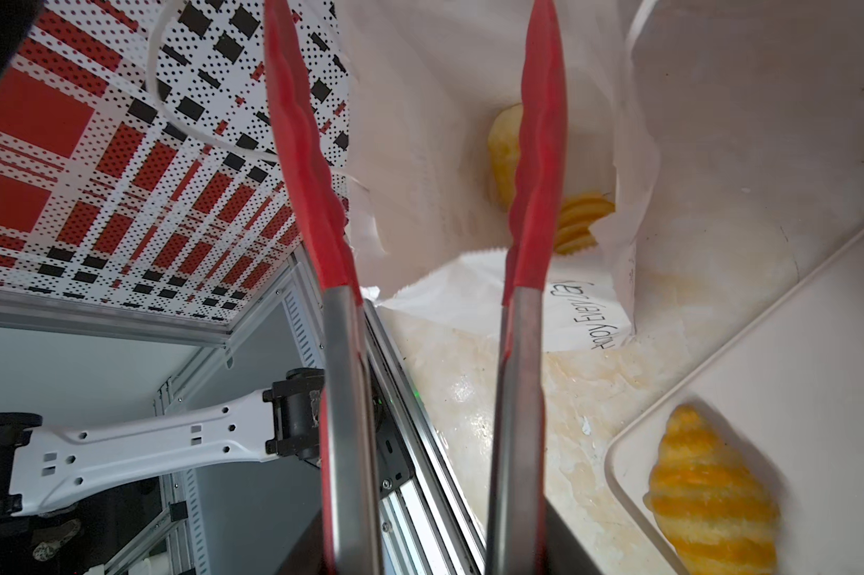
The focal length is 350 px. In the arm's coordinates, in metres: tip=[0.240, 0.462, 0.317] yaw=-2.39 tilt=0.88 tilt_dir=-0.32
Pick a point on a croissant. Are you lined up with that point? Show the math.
Croissant: at (714, 513)
Spot straight below the gripper: (432, 511)
Offset right in the picture ~ 0.088 m
Offset up in the picture ~ -0.036 m
Picture right, in the arm's axes = (cos(yaw), sin(yaw)) = (cos(-2.39), sin(-2.39)) = (-0.731, -0.683)
Picture up, in the arm's axes = (-sin(yaw), cos(yaw)) = (0.683, -0.731)
Move = offset right * picture right + offset up * picture up = 0.088 * (-0.731, -0.683) + (-0.036) * (0.683, -0.731) = (-0.089, -0.034) m
Goal = tip + move = (0.240, 0.462) + (-0.089, -0.034) = (0.151, 0.428) m
Length of the move = sqrt((-0.089)**2 + (-0.034)**2) = 0.095 m
Lined up (within 0.02 m)? 0.095 >= 0.02, so no
